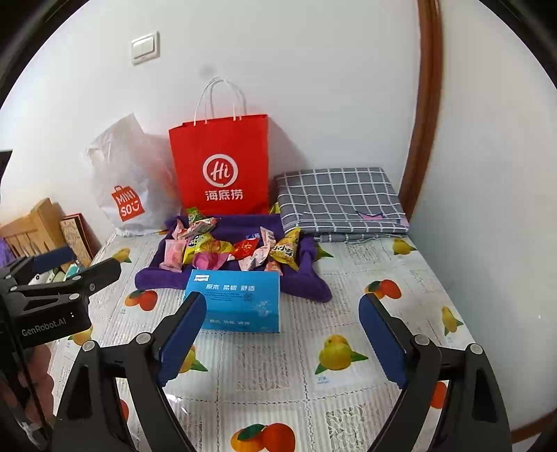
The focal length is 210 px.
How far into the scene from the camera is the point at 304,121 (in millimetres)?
519

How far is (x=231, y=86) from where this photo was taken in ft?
1.43

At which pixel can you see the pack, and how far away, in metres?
(240, 301), 0.306 metres

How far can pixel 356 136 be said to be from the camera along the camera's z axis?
1.809ft

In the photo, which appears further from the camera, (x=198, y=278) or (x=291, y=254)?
(x=291, y=254)

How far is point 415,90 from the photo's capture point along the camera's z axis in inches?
17.57

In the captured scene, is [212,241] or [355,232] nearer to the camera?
[212,241]

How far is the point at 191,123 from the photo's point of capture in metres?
0.47

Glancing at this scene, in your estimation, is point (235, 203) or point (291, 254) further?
point (235, 203)

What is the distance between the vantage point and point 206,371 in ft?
0.86

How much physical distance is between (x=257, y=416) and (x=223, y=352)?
11.6cm

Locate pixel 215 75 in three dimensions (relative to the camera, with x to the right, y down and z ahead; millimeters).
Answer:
(-168, -405, 410)

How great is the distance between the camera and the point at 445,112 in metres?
0.41

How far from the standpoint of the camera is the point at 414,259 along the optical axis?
0.45 meters

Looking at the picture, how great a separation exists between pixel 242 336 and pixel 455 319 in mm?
416

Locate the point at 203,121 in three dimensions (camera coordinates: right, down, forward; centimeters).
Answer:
(-20.6, -30.3, 47.9)

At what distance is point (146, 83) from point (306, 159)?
519 millimetres

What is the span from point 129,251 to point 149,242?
0.210 feet
